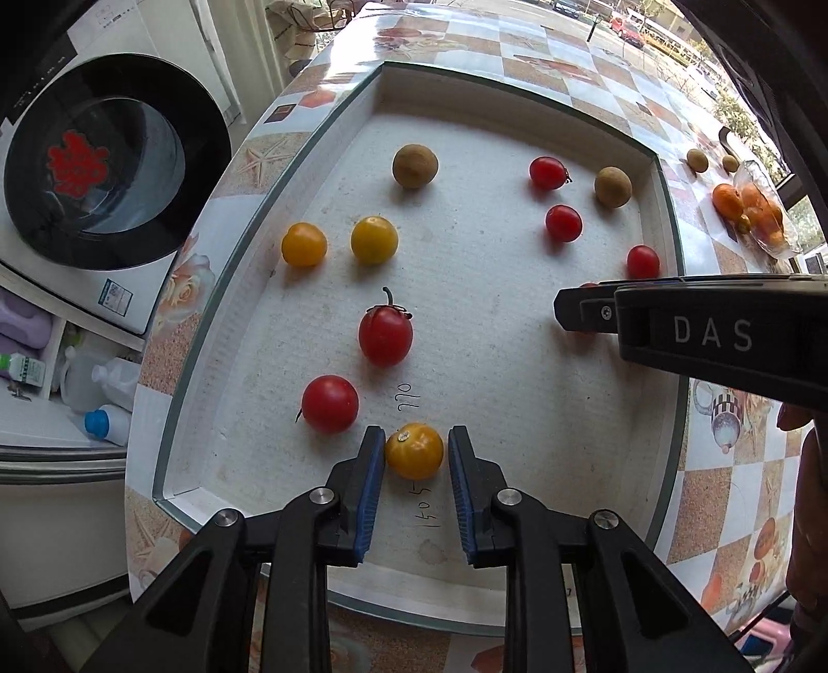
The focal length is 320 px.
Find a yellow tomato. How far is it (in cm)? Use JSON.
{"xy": [414, 451], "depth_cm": 11.3}
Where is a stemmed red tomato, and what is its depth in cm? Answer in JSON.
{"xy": [386, 337], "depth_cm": 12.0}
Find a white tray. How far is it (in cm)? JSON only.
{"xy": [518, 130], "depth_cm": 17.8}
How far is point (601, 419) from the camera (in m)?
0.14
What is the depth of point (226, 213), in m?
0.16
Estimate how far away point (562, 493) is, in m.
0.13
